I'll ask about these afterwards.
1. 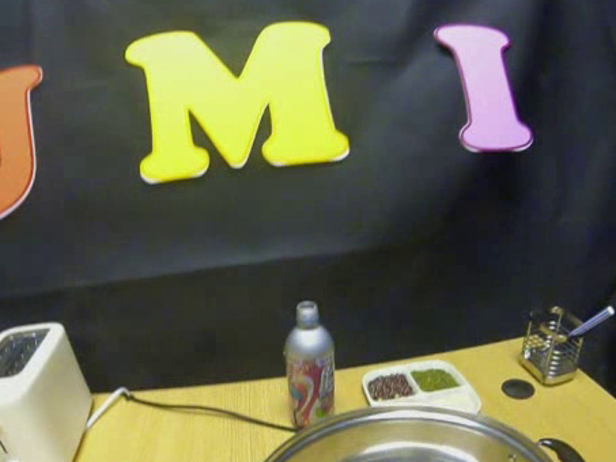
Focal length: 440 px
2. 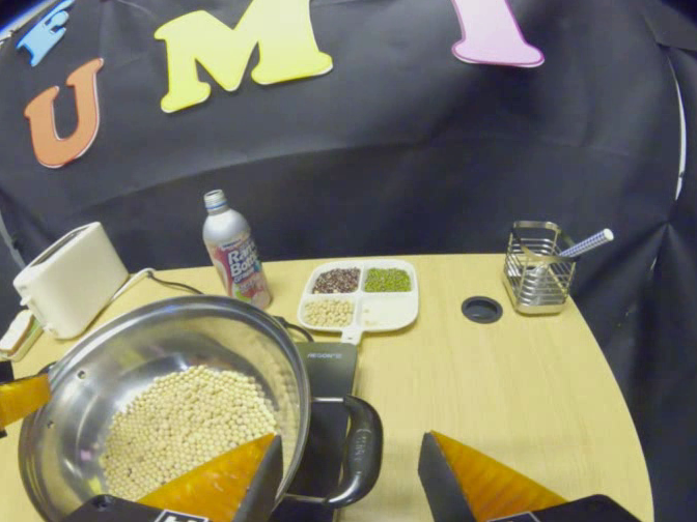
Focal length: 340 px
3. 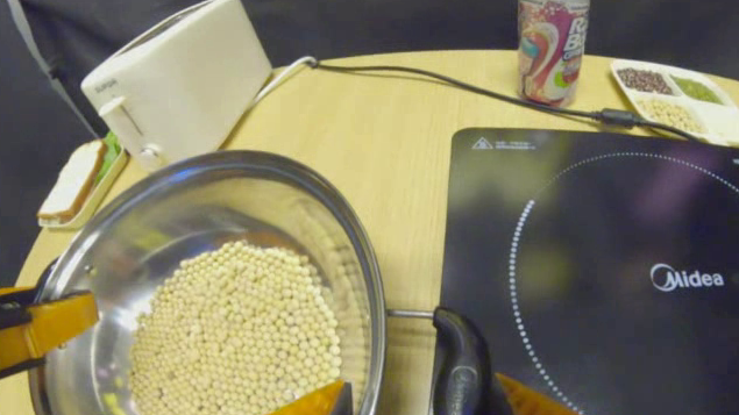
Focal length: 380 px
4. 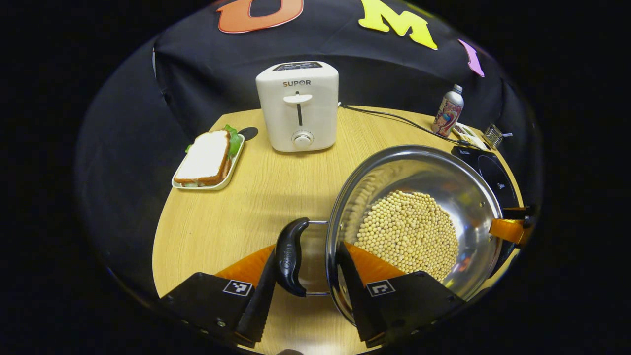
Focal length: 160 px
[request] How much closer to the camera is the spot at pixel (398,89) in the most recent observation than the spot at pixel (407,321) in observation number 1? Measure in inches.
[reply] 15.0 inches
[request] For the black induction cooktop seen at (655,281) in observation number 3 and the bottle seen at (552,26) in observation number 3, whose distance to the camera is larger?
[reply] The bottle
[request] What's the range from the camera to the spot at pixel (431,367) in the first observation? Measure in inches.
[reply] 24.7 inches
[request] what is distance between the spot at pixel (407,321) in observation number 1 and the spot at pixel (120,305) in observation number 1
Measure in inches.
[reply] 20.9 inches
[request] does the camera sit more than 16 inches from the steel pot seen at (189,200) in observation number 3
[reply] No
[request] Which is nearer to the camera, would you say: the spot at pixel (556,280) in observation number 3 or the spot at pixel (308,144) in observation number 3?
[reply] The spot at pixel (556,280) in observation number 3
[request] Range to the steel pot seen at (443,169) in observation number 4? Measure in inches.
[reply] 6.6 inches
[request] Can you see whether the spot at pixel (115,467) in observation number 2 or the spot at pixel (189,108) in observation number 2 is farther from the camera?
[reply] The spot at pixel (189,108) in observation number 2
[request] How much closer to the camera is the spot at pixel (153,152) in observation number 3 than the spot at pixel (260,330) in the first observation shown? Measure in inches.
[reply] 15.1 inches
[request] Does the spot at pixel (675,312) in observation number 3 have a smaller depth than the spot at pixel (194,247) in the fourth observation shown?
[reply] Yes
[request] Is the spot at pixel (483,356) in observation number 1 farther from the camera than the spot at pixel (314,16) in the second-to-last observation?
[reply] Yes
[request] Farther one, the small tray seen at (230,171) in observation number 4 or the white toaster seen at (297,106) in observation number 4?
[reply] The small tray
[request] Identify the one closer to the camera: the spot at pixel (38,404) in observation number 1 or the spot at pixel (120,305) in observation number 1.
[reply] The spot at pixel (38,404) in observation number 1
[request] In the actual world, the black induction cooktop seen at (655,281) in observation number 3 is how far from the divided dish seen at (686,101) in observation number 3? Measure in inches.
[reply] 11.8 inches
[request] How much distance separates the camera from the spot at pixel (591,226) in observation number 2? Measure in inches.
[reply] 22.2 inches
